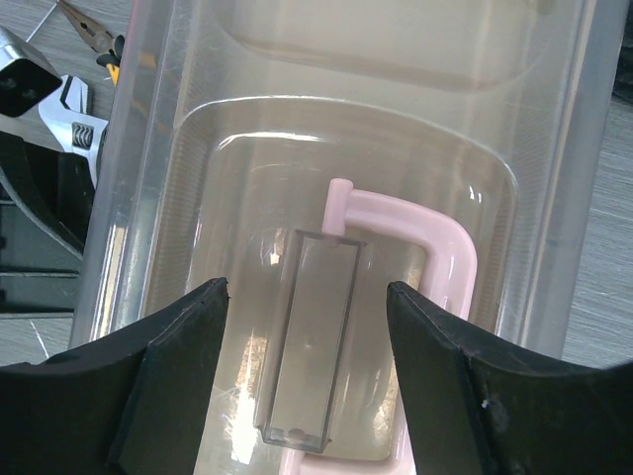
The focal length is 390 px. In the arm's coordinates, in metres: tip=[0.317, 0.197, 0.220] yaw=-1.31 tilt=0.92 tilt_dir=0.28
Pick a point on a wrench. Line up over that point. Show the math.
Wrench: pixel (74, 104)
Spot straight below the gripper: (315, 271)
Gap right in the image: about -0.217 m
Gap up in the image: about 0.150 m
Image right, in the arm's axes = (cos(yaw), sin(yaw)) = (cos(-1.31), sin(-1.31)) = (0.258, -0.966)
Image up, in the arm's axes = (-sin(yaw), cos(yaw)) = (0.966, 0.258)
Move = gap right * image right + gap up * image up = -0.217 * (0.258, -0.966) + 0.150 * (0.966, 0.258) = (0.089, 0.248) m
Goal = tip + move = (0.317, 0.197) + (0.089, 0.248) = (0.406, 0.445) m
Length of the move = sqrt(0.089^2 + 0.248^2) = 0.263 m
Lined up to begin with (within 0.02 m)? 0.263 >= 0.02, so no
